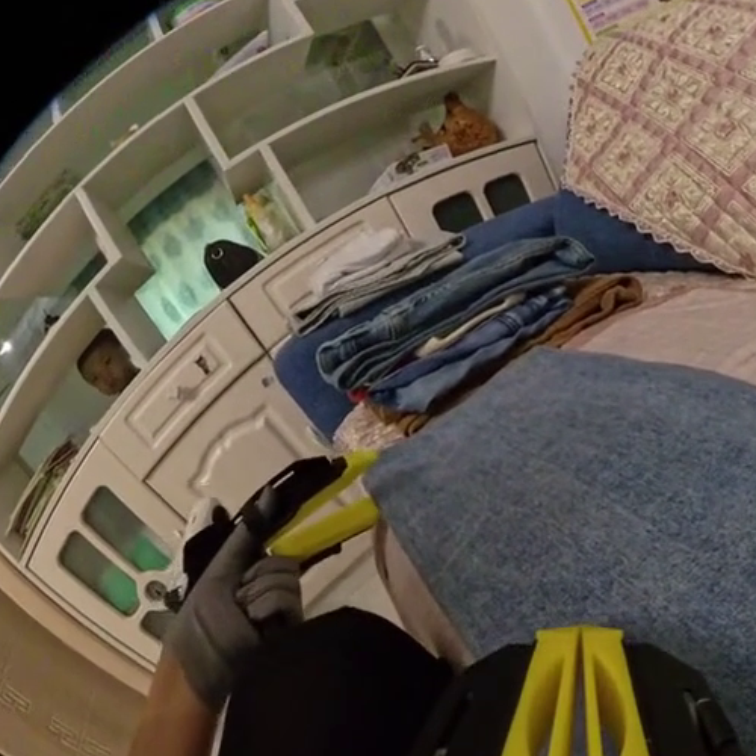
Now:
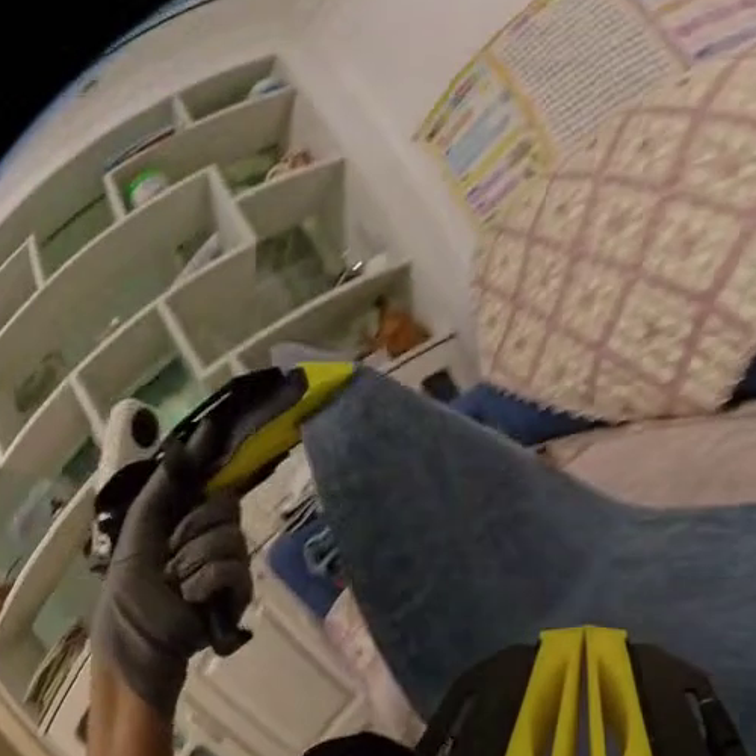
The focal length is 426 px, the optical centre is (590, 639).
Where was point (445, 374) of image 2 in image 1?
[516, 178]
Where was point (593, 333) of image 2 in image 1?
[726, 166]
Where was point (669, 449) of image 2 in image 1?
out of view
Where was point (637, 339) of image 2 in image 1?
out of view
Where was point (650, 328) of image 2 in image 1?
out of view
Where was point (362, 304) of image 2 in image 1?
[427, 98]
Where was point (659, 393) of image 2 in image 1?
out of view
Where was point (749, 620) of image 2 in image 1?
out of view
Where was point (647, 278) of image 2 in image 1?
out of view
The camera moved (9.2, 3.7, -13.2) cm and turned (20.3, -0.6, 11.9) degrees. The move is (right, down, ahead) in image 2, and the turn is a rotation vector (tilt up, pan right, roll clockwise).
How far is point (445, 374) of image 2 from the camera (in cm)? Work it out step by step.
Same point in image 1: (516, 178)
Lens distortion: too large to triangulate
Depth by eye ≈ 186.2 cm
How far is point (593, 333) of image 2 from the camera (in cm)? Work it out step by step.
Same point in image 1: (726, 166)
Lens distortion: too large to triangulate
Depth by eye ≈ 90.7 cm
